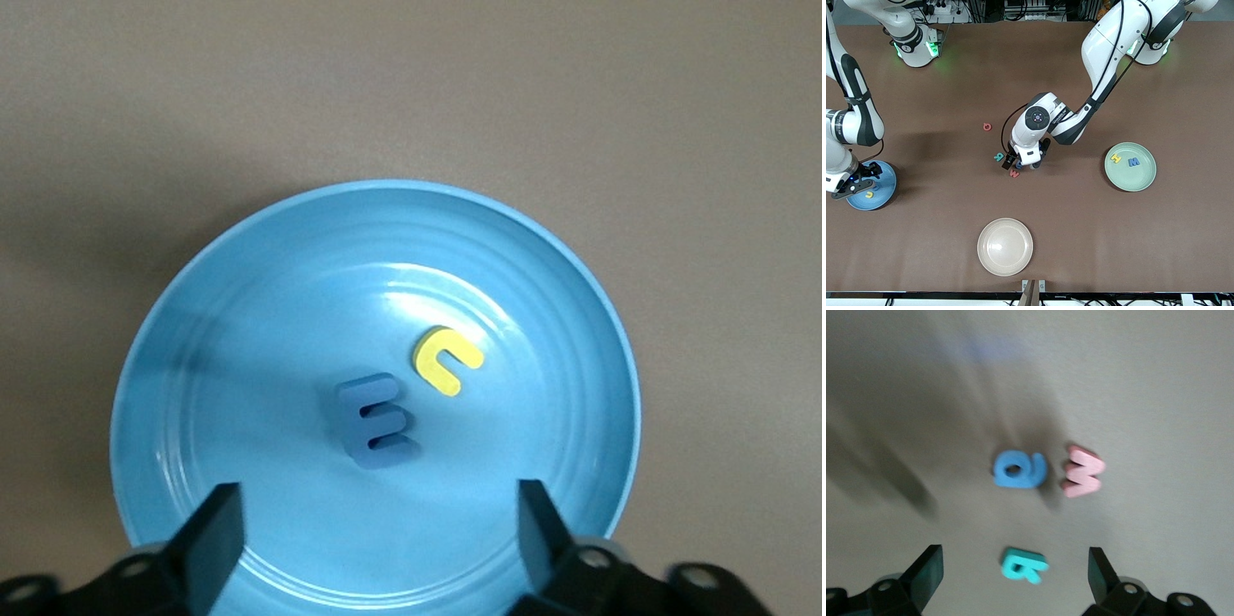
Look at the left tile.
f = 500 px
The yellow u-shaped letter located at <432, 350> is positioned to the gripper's right.
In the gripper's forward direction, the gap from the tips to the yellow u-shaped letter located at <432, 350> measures 3.4 centimeters.
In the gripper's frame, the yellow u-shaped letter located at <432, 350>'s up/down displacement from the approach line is 4.1 centimeters up.
